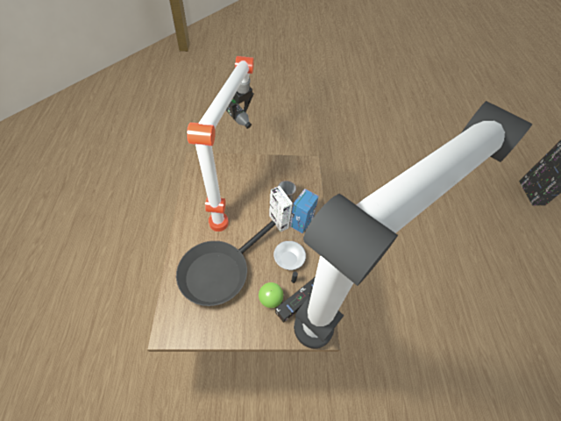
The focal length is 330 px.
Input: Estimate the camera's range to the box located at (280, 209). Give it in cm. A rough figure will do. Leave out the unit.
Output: 119
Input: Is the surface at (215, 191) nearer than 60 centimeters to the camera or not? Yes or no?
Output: No.
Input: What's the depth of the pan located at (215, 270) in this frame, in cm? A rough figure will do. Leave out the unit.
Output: 118
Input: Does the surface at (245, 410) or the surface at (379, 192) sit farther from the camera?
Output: surface at (245, 410)
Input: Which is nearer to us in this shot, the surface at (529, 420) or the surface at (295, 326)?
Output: surface at (295, 326)
